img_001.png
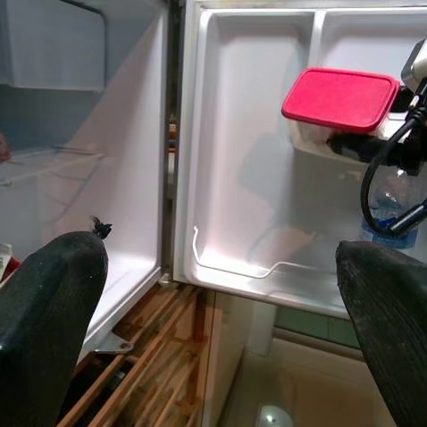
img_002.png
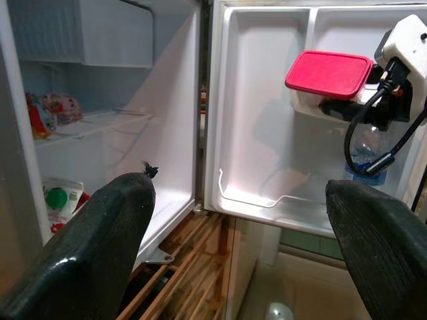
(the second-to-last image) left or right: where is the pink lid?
Right
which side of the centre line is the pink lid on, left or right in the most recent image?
Right
